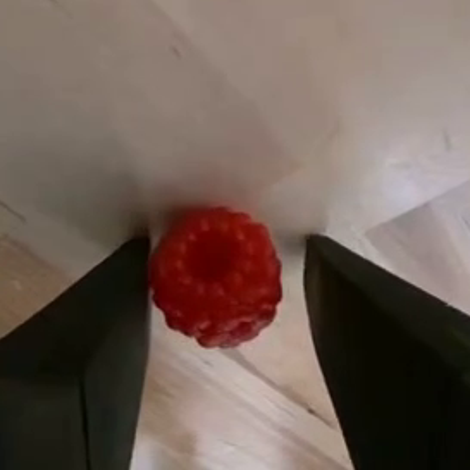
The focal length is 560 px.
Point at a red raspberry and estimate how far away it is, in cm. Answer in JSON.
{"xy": [214, 276], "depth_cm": 9.8}
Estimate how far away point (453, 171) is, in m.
0.097
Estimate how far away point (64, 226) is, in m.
0.104
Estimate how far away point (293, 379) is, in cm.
14.2
